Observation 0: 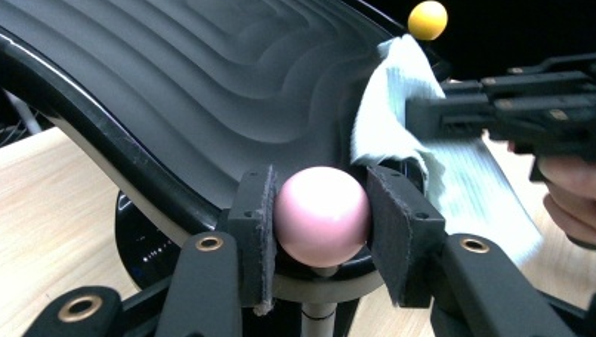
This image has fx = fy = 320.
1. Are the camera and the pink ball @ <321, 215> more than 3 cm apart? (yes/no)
yes
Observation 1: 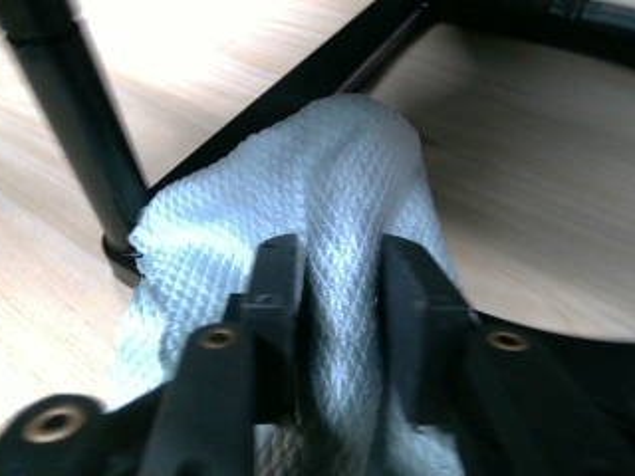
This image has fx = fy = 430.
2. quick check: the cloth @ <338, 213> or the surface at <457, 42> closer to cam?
cloth @ <338, 213>
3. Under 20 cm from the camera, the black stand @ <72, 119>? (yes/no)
yes
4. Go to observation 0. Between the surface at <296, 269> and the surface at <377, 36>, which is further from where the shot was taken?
surface at <377, 36>
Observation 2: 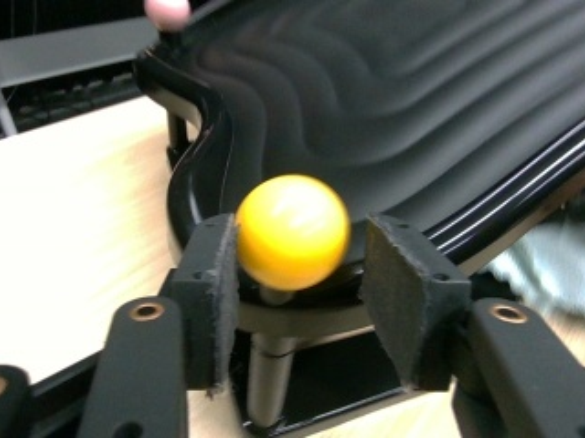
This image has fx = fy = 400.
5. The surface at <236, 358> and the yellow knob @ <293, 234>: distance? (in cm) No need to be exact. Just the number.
14
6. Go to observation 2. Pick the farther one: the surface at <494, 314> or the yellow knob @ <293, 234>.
yellow knob @ <293, 234>
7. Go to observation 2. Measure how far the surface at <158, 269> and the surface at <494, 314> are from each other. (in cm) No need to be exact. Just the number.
23
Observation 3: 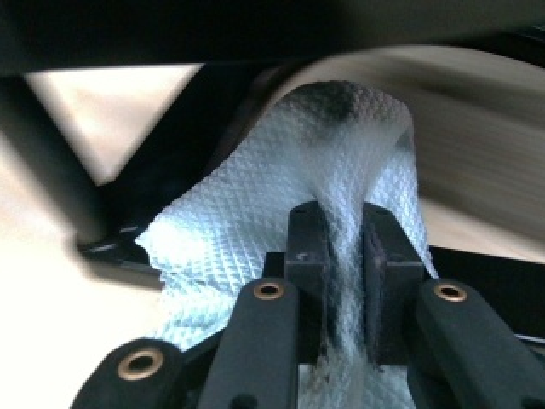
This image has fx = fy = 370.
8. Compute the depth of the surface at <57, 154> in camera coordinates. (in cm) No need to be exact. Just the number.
13
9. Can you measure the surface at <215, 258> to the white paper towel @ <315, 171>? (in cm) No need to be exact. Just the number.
4
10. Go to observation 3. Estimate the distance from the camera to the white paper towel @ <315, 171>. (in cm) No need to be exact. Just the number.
10
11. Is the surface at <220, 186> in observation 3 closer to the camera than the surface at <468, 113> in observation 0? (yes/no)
yes
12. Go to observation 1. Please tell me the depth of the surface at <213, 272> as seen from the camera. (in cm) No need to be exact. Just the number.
10
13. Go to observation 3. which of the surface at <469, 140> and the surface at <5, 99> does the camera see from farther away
surface at <469, 140>
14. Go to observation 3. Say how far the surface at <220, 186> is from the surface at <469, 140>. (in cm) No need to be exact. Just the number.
13
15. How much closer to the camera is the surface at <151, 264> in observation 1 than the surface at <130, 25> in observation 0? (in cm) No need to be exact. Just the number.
6
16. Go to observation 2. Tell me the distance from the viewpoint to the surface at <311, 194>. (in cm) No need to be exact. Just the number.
10
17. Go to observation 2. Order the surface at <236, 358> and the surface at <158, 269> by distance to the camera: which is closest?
surface at <236, 358>
